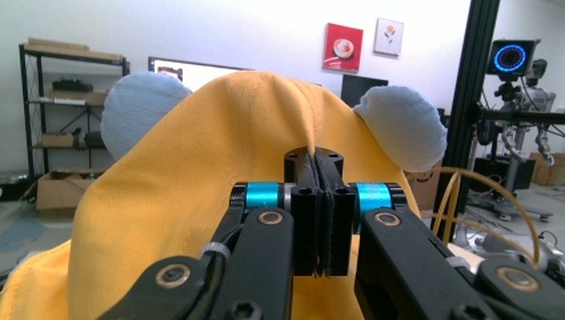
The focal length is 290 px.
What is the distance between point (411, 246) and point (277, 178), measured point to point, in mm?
roughly 92 millimeters

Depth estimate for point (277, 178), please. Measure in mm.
roughly 149 millimeters

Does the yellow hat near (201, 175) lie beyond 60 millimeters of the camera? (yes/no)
yes

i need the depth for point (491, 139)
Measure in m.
roughly 3.486 meters

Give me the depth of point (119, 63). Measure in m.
roughly 2.445 meters

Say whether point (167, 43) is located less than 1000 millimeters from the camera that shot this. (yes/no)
no

